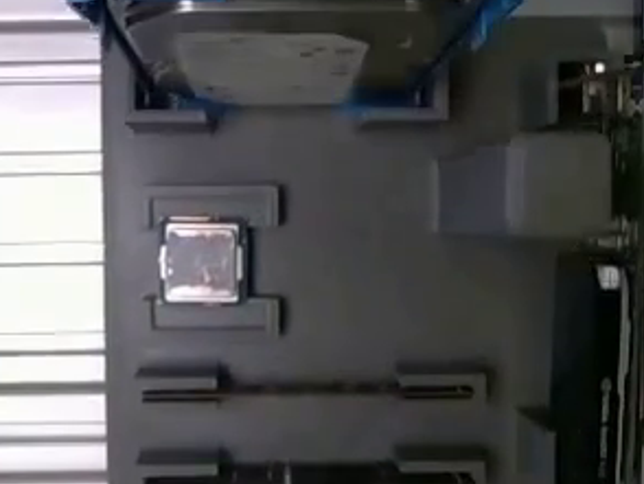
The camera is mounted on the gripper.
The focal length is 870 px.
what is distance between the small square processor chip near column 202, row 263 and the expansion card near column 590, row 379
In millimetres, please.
About 156 mm.
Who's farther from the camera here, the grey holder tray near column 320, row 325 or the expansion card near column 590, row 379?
The grey holder tray, it's more distant.
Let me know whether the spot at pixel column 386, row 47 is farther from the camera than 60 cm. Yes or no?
no
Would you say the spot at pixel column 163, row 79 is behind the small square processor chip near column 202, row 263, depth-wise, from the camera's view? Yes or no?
no
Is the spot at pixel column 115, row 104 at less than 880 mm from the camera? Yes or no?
yes
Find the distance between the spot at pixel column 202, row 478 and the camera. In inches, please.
I'd estimate 13.9 in.
